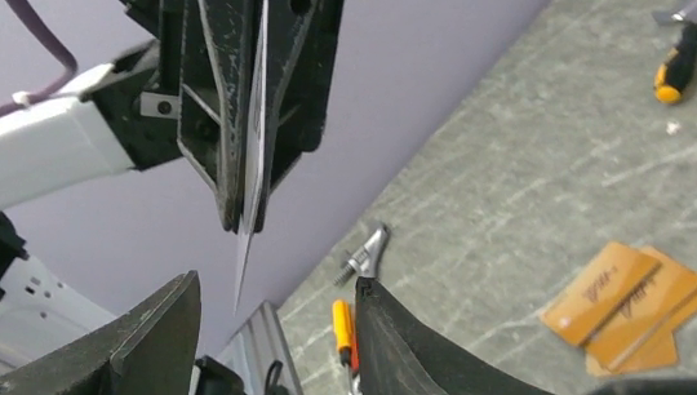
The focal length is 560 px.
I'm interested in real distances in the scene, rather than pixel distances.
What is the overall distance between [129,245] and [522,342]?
534 mm

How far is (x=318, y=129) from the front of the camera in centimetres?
24.1

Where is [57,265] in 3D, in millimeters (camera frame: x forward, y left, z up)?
(734, 402, -93)

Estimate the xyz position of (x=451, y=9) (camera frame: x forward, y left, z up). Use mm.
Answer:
(782, -137, 254)

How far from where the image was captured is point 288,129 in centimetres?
22.9

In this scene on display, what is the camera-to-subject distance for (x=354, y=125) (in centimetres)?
79.3

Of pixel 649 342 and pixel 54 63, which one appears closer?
pixel 649 342

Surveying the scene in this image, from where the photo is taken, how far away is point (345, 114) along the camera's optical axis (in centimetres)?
78.5

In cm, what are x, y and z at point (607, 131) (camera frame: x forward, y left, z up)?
(54.9, -24.0, 6.2)

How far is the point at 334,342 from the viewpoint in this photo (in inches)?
25.75

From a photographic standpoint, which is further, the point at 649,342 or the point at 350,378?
the point at 350,378

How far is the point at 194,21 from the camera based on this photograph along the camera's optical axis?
8.27 inches

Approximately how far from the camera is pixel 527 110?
665 mm

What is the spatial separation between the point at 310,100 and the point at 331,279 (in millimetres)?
537

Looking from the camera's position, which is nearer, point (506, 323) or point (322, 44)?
point (322, 44)

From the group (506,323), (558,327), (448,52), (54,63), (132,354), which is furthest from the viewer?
(448,52)

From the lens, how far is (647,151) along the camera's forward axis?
499 mm

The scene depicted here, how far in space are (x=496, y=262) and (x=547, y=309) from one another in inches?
3.48

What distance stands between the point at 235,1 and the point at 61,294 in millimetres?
365

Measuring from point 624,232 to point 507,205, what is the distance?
13.7 centimetres

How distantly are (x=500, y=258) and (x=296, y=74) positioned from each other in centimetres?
37.6

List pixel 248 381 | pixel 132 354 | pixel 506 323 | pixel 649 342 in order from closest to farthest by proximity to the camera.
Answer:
pixel 132 354 → pixel 649 342 → pixel 506 323 → pixel 248 381

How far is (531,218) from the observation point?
21.70 inches
